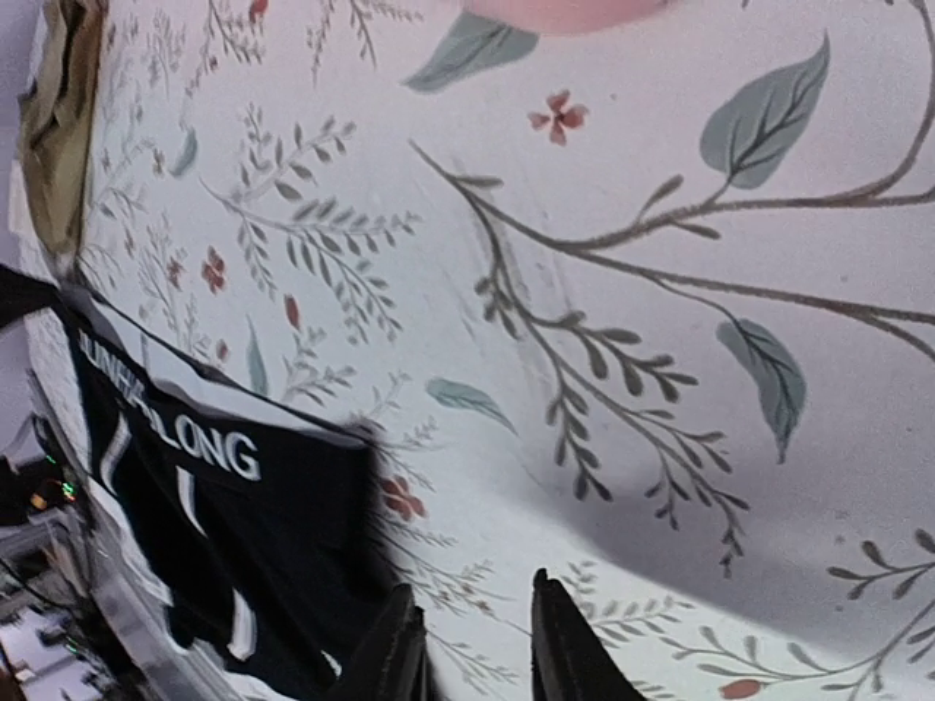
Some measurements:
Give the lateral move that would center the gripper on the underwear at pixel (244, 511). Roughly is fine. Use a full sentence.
The lateral move that lines the hand up with the underwear at pixel (244, 511) is 9 centimetres to the left.
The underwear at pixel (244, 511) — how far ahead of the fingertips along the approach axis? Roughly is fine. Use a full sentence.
Only counting the approach direction, the underwear at pixel (244, 511) is forward of the fingertip plane by 7 centimetres.
